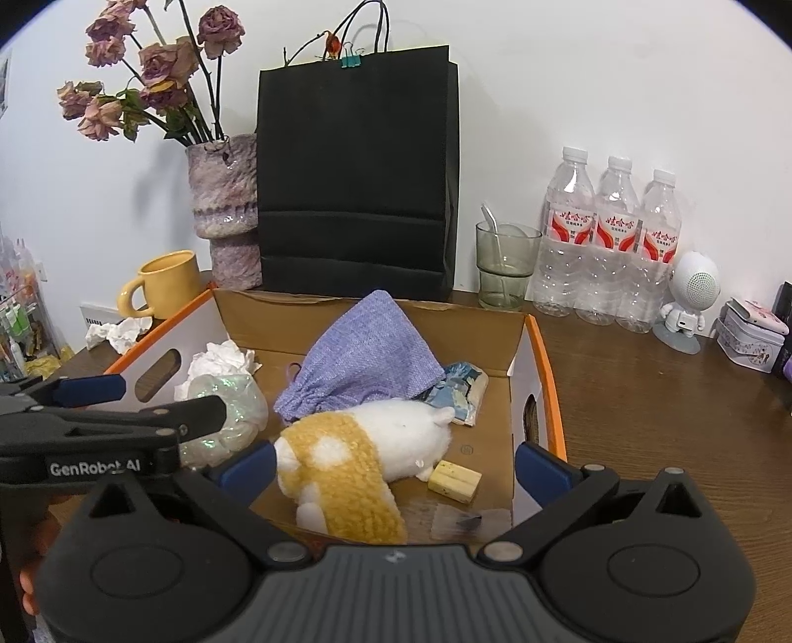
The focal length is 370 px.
(1) Which one is closer up, the blue-printed packet at x=463, y=391 or the small yellow eraser block at x=454, y=481?
Solution: The small yellow eraser block
(2) The small yellow eraser block at x=454, y=481 less wide than 68 millimeters? True or false?
Solution: True
(3) What's the camera's distance to the wooden table at x=668, y=421?
Solution: 290 millimeters
(4) Not the pixel distance, the real one: how far is the small yellow eraser block at x=454, y=481 from the blue-printed packet at x=463, y=391?
Solution: 89 millimeters
